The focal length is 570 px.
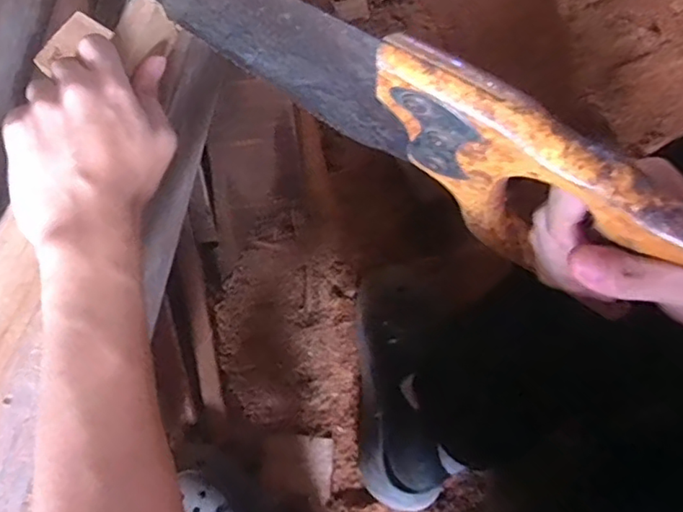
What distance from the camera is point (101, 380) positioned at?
0.818ft

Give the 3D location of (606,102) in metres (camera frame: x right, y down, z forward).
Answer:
(0.358, -0.220, 0.842)

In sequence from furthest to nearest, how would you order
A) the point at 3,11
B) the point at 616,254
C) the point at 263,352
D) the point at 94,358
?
the point at 263,352 > the point at 3,11 > the point at 616,254 > the point at 94,358

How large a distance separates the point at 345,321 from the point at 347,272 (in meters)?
0.062

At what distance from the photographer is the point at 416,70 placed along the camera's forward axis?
24.9 cm

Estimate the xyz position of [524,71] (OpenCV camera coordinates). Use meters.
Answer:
(0.256, -0.269, 0.845)

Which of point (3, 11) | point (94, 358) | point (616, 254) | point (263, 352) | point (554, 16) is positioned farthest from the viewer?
point (554, 16)

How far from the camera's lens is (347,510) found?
2.362ft

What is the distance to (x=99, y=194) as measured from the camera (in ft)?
0.918

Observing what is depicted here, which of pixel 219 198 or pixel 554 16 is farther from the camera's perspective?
pixel 554 16

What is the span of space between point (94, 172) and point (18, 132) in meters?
0.047

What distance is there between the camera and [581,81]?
842mm

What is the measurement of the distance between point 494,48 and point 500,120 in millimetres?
658

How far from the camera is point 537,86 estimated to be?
0.853m

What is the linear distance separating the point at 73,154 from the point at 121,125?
0.031m

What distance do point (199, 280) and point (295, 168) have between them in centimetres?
19.1

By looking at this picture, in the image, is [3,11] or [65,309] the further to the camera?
[3,11]

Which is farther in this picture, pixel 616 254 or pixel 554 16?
pixel 554 16

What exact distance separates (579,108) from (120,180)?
0.739 meters

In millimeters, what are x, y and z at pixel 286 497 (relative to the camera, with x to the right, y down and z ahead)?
(-72, 278, 725)

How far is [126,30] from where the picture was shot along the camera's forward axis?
0.315m

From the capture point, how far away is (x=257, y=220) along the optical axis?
0.738 metres

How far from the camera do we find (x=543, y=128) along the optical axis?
9.96 inches
